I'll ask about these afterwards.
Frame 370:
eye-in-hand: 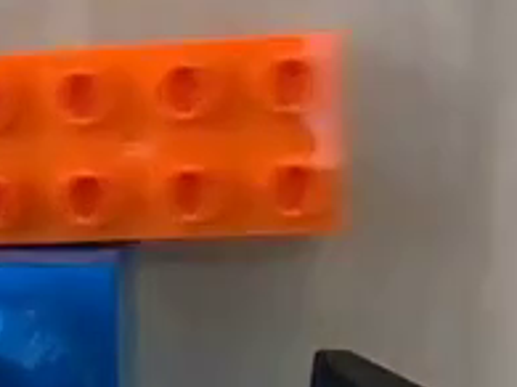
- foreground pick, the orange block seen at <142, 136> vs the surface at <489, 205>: orange block seen at <142, 136>
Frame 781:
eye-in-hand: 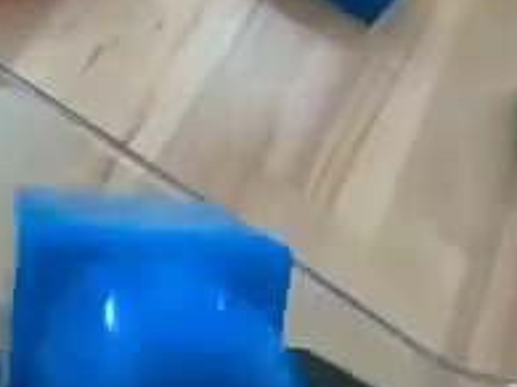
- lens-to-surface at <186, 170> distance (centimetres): 28.9
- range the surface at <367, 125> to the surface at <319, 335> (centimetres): 8.8
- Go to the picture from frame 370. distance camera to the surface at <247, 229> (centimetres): 12.7
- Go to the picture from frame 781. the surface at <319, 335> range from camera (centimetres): 28.2
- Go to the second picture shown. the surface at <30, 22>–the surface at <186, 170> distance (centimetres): 7.4
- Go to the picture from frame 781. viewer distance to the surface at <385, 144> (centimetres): 33.2
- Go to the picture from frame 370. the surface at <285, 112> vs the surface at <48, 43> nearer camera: surface at <285, 112>
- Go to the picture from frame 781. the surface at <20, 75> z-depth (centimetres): 27.7
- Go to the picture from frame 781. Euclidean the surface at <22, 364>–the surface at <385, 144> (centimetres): 25.3
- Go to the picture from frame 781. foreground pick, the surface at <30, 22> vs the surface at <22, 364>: surface at <22, 364>
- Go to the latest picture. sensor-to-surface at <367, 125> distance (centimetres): 33.3
